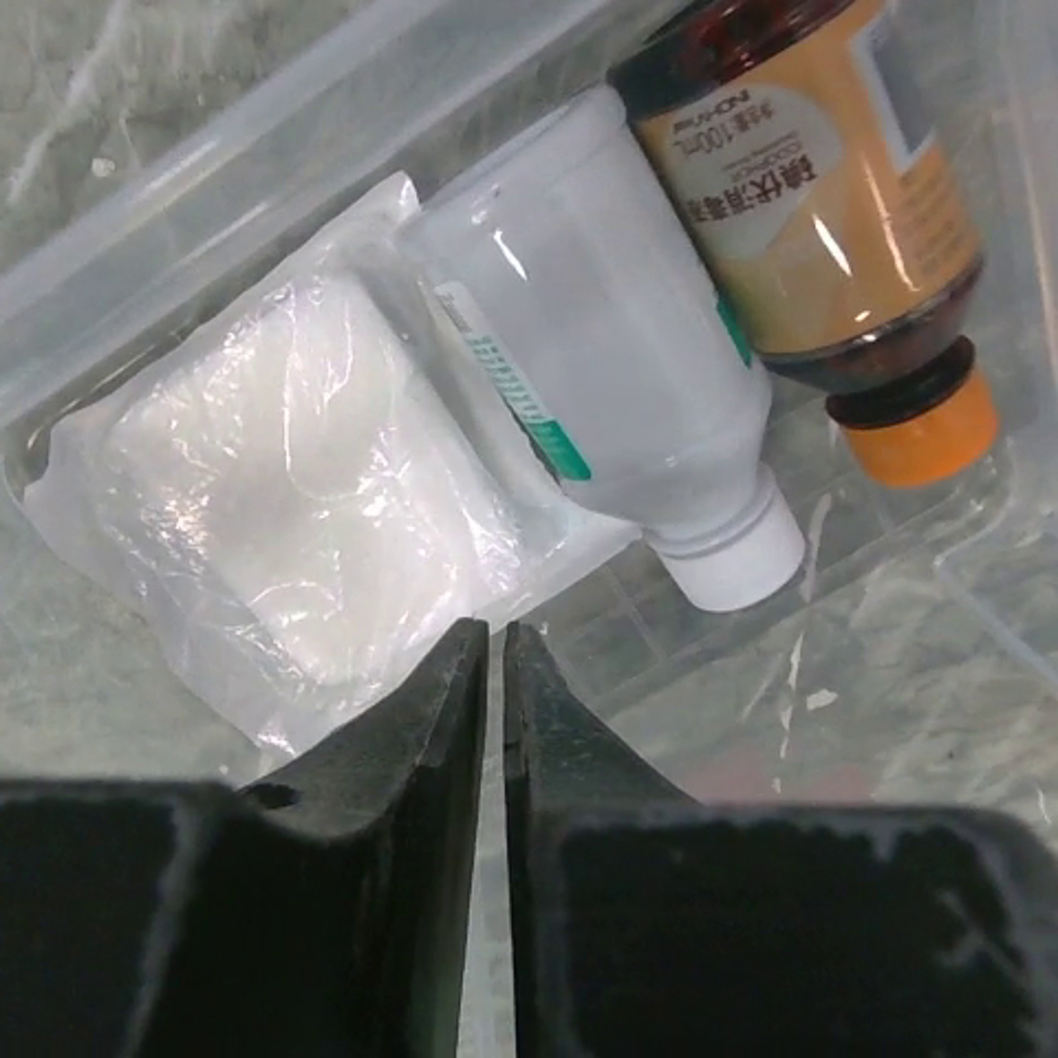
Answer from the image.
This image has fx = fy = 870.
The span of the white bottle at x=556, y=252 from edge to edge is 4 centimeters.
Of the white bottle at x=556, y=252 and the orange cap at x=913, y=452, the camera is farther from the orange cap.
